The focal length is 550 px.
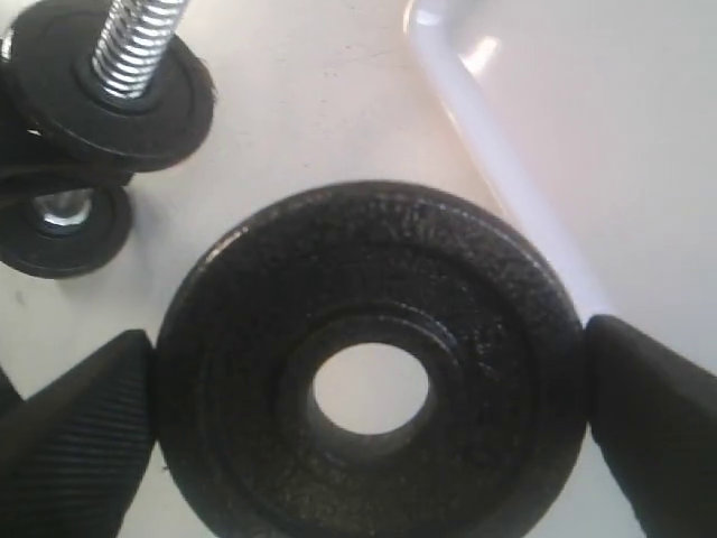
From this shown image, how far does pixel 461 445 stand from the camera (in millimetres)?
102

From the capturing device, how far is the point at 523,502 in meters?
0.100

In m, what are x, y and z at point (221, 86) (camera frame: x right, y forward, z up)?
(-0.090, 0.367, 0.105)

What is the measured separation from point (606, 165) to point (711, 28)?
0.063 meters

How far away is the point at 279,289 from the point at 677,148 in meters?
0.189

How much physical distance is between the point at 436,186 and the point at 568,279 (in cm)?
8.0

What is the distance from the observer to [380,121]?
30.0cm

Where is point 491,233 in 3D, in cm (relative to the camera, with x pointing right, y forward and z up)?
(2.4, 9.8, 0.2)

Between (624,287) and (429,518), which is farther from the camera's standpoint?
(624,287)

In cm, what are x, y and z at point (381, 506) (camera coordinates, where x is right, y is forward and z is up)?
(0.4, 10.0, -4.7)

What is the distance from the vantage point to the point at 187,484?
9.9cm

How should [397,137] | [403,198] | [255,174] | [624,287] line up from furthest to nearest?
1. [255,174]
2. [397,137]
3. [624,287]
4. [403,198]

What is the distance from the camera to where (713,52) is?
0.706 ft

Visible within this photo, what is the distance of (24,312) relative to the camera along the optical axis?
1.577 ft

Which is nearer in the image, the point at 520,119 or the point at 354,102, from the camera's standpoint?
the point at 520,119

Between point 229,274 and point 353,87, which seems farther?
point 353,87

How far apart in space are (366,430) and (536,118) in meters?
0.178

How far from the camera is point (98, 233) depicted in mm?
366

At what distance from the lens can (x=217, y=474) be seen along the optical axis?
0.099 meters

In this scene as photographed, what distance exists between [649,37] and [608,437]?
0.629 feet

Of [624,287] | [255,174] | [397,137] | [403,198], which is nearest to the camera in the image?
[403,198]

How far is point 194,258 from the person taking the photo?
1.219ft
